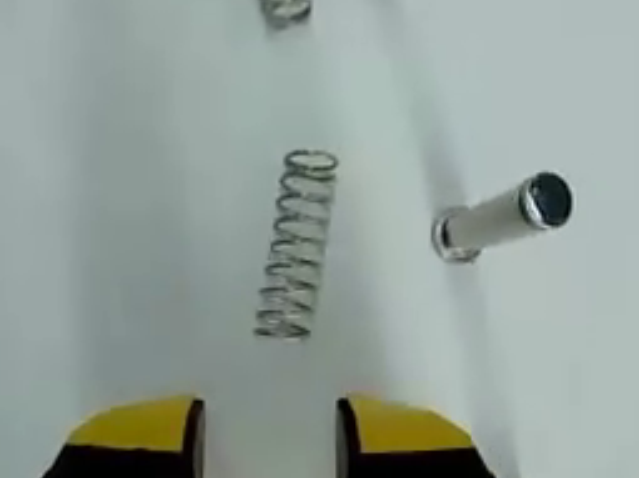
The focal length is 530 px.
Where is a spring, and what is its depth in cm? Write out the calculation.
Position in the image: (299, 241)
Edges: (280, 339), (314, 150)
Apparent span = sqrt((314 - 280)^2 + (339 - 150)^2) = 192 px
True span ≈ 5.6 cm
Depth = focal length * true span / apparent span = 530 * 5.6 / 192 = 15.5 cm
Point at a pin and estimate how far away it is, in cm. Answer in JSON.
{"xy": [507, 216], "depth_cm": 10.4}
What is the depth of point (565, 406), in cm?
13.3
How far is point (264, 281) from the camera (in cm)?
14.8
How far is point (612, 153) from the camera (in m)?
0.15
